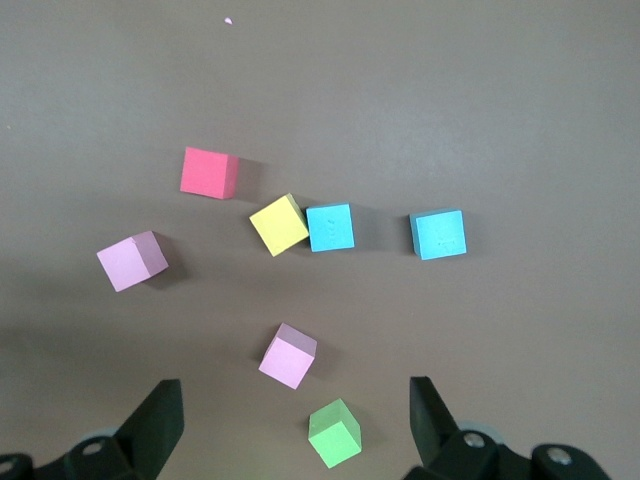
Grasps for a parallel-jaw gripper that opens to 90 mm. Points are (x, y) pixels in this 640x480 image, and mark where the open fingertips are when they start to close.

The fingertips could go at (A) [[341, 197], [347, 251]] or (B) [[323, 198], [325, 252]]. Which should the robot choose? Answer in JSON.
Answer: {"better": "B", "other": "off_balance"}

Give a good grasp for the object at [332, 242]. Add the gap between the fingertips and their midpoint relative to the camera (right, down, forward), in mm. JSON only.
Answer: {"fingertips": [[286, 187], [301, 248]], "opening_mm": 88, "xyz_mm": [-40, -33, 546]}

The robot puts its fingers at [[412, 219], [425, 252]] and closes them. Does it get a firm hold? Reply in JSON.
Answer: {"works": false, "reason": "too_narrow"}

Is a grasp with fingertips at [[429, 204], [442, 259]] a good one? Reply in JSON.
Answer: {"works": true}

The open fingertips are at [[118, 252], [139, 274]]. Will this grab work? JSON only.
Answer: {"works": false, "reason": "too_narrow"}

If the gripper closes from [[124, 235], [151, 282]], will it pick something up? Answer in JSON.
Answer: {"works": true}

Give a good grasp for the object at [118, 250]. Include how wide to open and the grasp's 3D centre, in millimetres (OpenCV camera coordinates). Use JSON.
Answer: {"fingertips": [[120, 236], [149, 283]], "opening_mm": 81, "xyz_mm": [-277, 28, 568]}

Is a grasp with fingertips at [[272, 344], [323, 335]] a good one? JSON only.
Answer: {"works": false, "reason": "finger_hits_object"}

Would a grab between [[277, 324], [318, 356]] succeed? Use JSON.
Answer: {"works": true}

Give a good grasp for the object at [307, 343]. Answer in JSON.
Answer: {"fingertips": [[265, 340], [313, 367]]}

